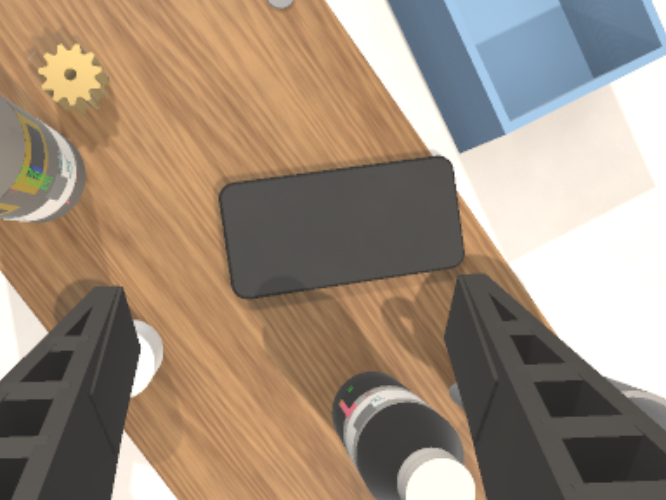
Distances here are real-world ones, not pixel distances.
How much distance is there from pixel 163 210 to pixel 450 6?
7.65 inches

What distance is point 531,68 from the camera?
37.9cm

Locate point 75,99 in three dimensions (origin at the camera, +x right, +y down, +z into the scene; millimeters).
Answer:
(-142, -83, 313)

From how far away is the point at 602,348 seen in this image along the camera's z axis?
39.2 centimetres

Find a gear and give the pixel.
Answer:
(70,72)

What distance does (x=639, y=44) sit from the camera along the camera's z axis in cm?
34.1

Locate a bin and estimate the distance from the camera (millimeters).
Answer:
(515, 13), 377 millimeters

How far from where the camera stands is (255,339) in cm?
35.2

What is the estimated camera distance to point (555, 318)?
0.386 m

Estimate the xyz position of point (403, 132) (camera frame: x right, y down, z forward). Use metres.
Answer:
(0.043, -0.073, 0.367)

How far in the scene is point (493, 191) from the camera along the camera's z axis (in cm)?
37.9

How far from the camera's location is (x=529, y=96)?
0.379 meters

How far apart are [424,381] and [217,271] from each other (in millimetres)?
146

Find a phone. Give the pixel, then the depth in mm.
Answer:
(340, 226), 352 mm

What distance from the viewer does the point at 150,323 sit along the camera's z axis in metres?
0.341

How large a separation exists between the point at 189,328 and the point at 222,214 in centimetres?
7.2
